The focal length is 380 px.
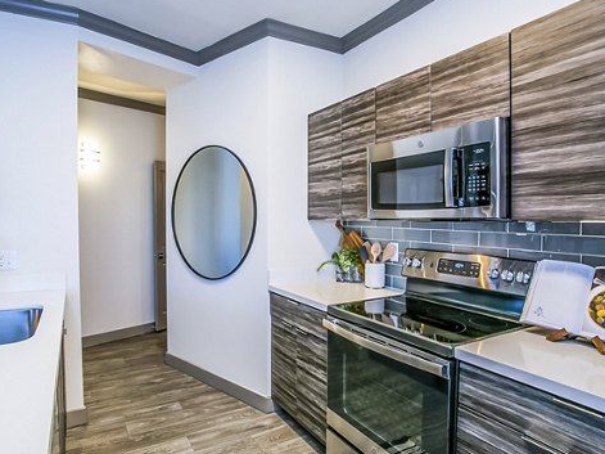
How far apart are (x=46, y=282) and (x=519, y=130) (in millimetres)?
2638

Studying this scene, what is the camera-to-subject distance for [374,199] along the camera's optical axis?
2234mm

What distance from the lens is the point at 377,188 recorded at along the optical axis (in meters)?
2.22

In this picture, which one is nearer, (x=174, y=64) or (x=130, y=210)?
(x=174, y=64)

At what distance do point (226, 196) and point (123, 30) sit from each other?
4.47 ft

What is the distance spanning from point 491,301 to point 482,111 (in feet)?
3.00

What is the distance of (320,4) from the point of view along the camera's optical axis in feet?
8.01

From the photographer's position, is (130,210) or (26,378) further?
(130,210)

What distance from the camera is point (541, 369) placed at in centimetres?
124

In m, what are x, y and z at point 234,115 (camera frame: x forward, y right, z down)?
(2.82, -0.51, -0.83)

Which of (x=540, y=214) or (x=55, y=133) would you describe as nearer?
(x=540, y=214)

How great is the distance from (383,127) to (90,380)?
119 inches

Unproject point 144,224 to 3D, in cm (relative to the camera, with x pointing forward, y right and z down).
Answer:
(432, -184, -3)

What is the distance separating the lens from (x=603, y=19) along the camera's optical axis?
1354 mm

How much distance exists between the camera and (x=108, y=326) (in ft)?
13.2

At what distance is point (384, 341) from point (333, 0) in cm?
203

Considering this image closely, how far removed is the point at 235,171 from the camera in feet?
9.22

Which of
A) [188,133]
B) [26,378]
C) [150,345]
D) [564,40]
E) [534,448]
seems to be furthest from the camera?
[150,345]

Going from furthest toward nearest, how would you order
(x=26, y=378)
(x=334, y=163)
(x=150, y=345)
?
1. (x=150, y=345)
2. (x=334, y=163)
3. (x=26, y=378)

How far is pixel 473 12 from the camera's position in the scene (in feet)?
6.93

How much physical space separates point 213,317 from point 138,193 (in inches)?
81.3

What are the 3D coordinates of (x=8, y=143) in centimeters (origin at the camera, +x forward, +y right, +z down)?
(215, -176, -50)

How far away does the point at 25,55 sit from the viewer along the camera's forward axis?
2.20 m
